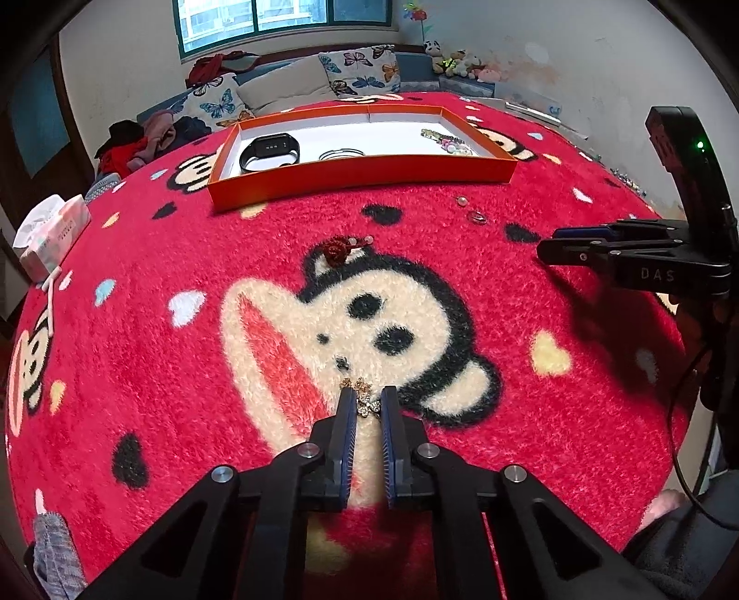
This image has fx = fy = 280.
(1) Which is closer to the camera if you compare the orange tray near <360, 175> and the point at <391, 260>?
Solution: point at <391, 260>
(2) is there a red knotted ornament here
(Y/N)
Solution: Y.
